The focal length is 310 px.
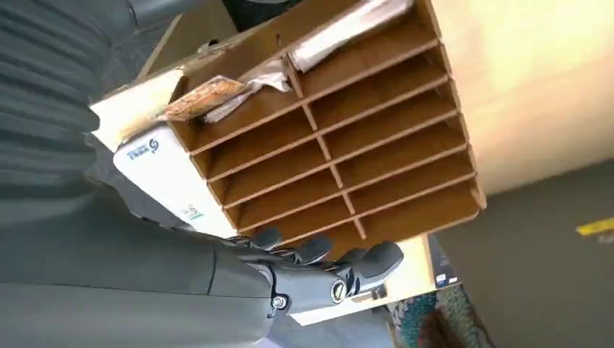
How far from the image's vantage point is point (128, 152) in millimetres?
311

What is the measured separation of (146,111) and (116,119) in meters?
0.033

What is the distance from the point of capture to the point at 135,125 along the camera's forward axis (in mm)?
321

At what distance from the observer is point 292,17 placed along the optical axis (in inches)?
9.76

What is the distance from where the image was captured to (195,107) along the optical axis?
0.247m

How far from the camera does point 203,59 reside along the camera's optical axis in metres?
0.284

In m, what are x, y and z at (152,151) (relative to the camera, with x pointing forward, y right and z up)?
(0.310, -0.154, 0.025)

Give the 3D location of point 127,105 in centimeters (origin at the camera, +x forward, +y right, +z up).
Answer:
(30.5, -17.7, 6.9)

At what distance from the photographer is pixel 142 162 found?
0.315 meters

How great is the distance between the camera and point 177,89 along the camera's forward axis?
0.906 feet

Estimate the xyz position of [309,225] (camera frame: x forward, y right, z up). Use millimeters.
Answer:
(276, 2, -44)

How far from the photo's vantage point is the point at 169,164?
31.9cm

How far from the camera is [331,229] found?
11.59 inches
